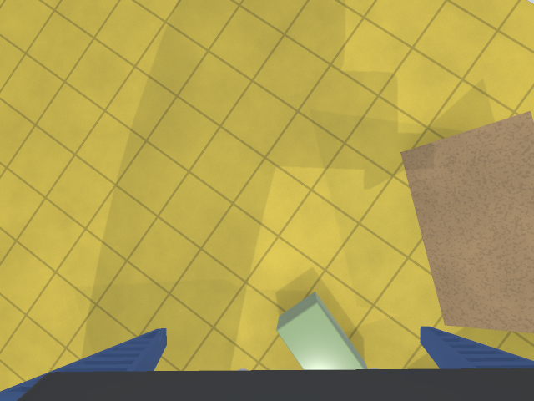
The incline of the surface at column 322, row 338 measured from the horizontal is 0°.
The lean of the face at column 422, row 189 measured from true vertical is 45°.
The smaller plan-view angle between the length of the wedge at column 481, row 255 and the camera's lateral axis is 77°.
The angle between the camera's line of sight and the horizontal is 84°.
